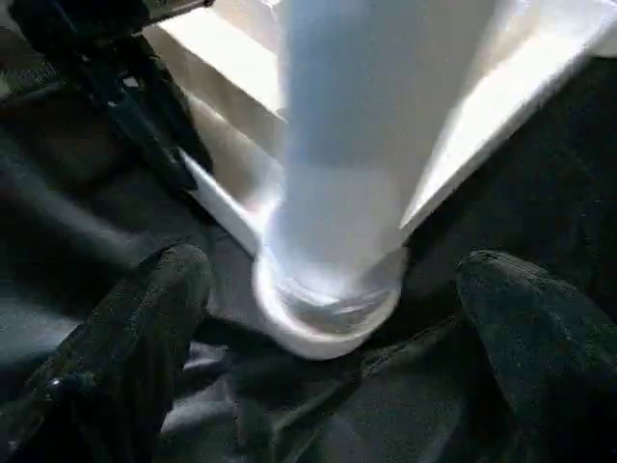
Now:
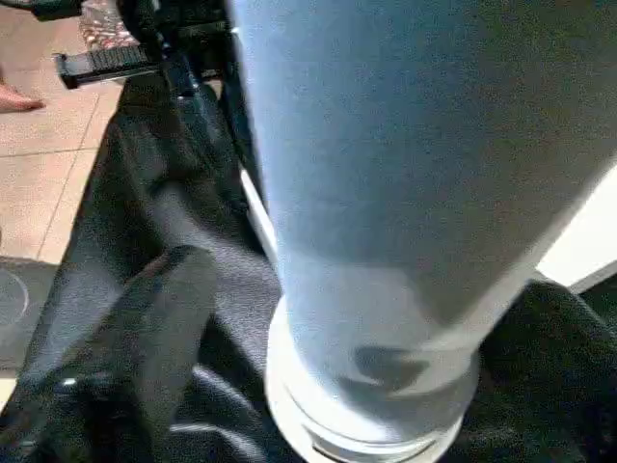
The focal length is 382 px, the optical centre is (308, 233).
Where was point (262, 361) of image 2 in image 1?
hidden
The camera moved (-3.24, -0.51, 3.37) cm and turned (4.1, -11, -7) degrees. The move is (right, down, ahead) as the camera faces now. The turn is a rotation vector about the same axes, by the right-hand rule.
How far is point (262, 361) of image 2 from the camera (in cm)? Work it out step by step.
Match in image 1: hidden, so can't triangulate
Estimated depth ≈ 16.0 cm
